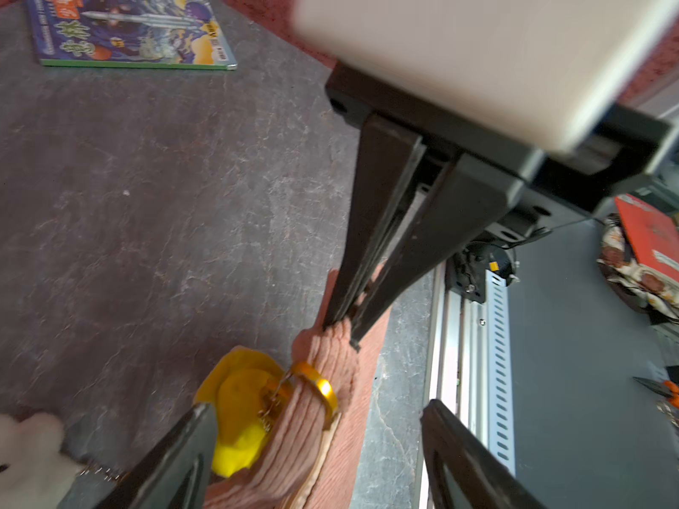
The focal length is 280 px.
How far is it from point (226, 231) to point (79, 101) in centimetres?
25.0

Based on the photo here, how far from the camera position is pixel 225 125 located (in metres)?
0.421

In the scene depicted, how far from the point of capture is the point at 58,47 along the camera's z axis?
1.148ft

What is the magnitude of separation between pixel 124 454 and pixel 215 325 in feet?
0.401

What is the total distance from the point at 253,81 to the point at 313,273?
1.131 ft

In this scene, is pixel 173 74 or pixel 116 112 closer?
pixel 116 112

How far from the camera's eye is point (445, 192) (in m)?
0.093

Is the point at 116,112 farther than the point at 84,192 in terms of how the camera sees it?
Yes

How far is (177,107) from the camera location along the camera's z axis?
399 millimetres

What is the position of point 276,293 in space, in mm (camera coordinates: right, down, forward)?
(-79, 45, 344)

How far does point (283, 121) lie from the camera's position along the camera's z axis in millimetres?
475

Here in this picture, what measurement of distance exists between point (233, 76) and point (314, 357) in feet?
1.691

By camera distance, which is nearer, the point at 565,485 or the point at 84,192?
the point at 84,192

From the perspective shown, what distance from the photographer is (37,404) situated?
0.218m

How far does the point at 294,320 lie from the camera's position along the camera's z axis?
34.0 cm

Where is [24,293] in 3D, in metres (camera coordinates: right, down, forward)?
(-0.293, 0.034, 0.243)

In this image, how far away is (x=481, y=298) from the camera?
47.1cm

